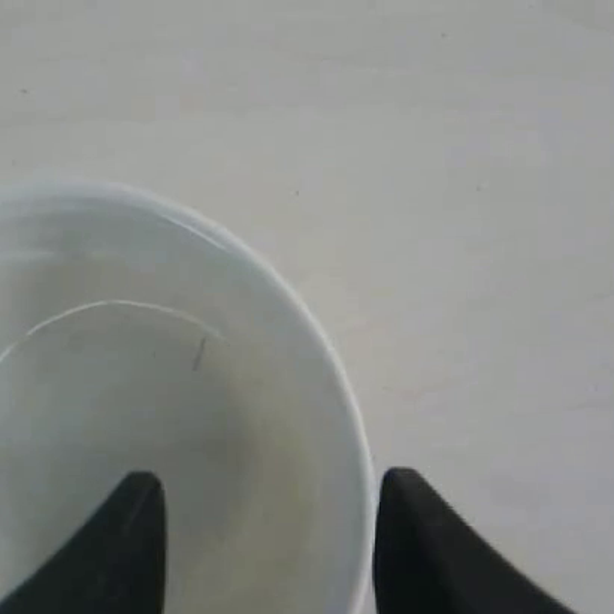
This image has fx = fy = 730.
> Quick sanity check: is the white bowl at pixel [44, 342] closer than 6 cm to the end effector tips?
No
